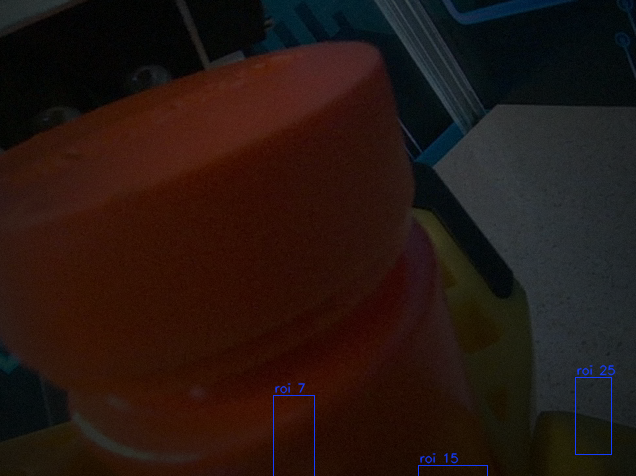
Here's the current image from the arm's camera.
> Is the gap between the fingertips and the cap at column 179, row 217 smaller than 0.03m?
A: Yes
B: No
B: No
